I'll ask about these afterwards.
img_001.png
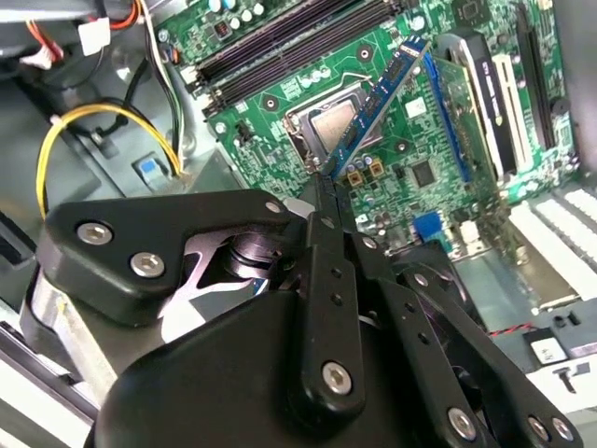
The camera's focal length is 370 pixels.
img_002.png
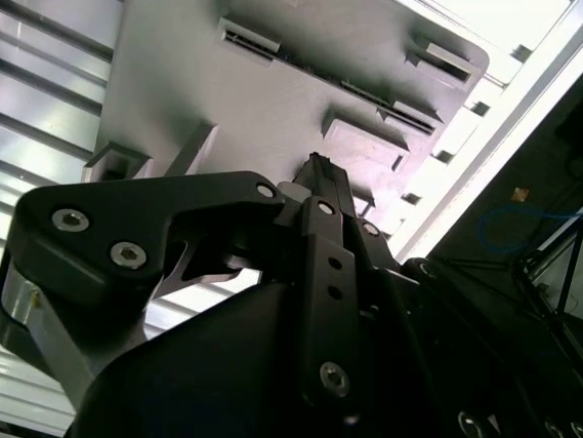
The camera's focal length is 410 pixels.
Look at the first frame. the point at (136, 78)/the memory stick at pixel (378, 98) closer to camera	The memory stick at pixel (378, 98)
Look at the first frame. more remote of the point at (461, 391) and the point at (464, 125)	The point at (464, 125)
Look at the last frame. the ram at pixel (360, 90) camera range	25.1 centimeters
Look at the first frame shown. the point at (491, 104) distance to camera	20.1 centimeters
